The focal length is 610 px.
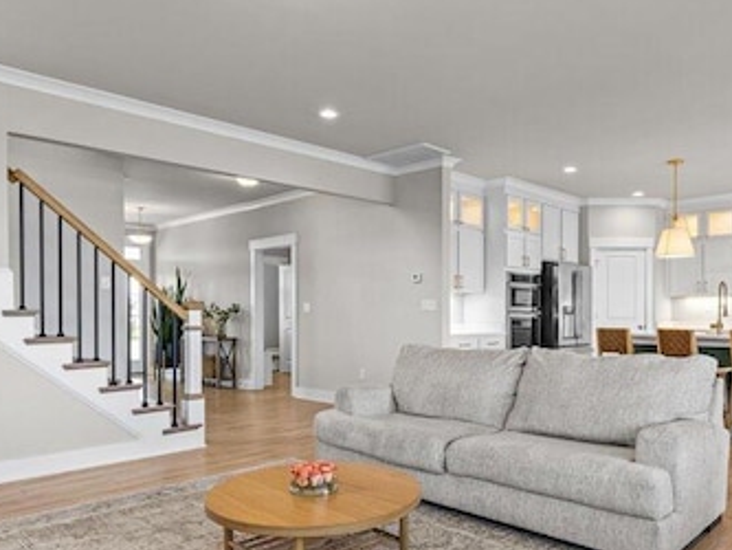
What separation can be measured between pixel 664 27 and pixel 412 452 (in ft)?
8.89

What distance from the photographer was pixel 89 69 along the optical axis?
4.28 meters

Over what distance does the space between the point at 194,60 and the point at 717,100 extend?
367cm

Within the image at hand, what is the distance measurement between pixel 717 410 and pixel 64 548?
3.16 m

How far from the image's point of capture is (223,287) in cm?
950

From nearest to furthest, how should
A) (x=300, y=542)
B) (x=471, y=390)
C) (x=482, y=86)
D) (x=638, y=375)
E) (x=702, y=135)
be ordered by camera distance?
(x=300, y=542)
(x=638, y=375)
(x=471, y=390)
(x=482, y=86)
(x=702, y=135)

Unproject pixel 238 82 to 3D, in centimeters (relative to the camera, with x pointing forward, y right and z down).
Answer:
(445, -84, -129)

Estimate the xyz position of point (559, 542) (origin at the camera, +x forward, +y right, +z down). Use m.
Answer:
(2.68, 0.91, 1.25)

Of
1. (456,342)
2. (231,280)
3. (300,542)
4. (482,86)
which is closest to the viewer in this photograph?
(300,542)

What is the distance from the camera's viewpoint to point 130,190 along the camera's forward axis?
820 cm

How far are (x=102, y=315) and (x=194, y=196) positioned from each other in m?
2.78

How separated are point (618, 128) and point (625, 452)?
3.41 m

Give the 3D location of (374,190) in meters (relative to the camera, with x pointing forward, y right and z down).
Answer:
(6.64, 0.14, -0.87)

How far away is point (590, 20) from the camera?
11.0ft

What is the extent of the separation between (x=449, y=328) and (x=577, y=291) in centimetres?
245

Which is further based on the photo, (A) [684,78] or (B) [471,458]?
(A) [684,78]

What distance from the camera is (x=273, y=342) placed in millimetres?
9492

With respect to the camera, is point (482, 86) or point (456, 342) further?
point (456, 342)

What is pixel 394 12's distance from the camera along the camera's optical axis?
11.0 ft

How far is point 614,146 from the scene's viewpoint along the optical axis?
5.75 m

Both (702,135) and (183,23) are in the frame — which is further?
(702,135)

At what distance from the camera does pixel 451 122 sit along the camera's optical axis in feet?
17.0

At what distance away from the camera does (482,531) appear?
2.85 meters
